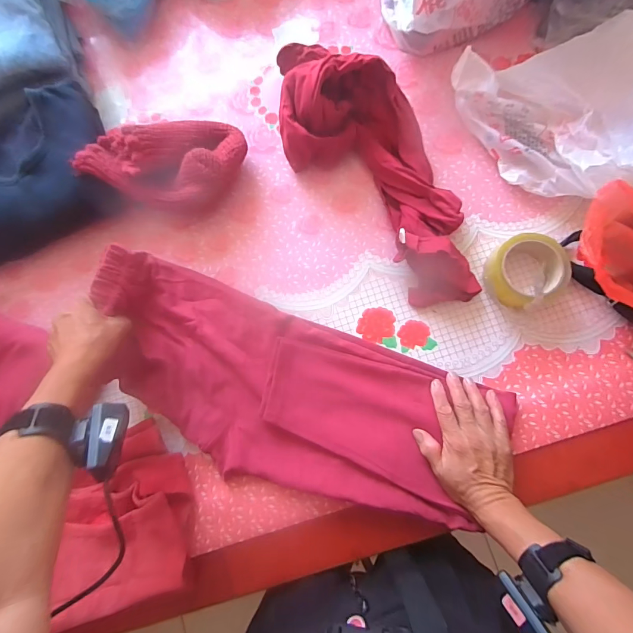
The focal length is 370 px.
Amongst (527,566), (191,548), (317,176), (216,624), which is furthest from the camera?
(216,624)

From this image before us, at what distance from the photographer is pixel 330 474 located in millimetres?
500

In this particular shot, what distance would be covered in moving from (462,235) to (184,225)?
440mm

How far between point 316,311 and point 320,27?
0.499m

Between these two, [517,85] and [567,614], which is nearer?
[567,614]

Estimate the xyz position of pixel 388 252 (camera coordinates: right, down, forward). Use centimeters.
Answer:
(11.0, -9.8, 57.0)

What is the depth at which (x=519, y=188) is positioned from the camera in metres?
0.570

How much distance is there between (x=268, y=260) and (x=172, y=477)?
1.124 feet

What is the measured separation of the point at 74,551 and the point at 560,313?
763 mm

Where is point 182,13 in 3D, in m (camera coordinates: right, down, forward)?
(-0.240, -0.542, 0.666)

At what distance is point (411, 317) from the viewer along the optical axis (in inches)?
21.91

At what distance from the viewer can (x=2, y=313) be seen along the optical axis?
619 mm

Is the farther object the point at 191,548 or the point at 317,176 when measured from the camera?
the point at 317,176

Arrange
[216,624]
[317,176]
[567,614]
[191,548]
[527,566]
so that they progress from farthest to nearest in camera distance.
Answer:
[216,624]
[317,176]
[191,548]
[527,566]
[567,614]

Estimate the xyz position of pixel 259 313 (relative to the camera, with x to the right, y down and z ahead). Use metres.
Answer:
(-0.087, -0.004, 0.564)

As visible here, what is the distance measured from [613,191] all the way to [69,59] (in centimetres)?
81.5

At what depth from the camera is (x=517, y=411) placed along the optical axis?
50.7cm

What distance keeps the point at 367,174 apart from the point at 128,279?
39.3cm

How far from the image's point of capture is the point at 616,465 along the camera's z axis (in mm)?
490

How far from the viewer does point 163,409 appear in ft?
1.772

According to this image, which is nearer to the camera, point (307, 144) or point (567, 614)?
point (567, 614)

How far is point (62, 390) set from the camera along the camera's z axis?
37.6 cm

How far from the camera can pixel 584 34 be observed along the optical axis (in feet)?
1.788
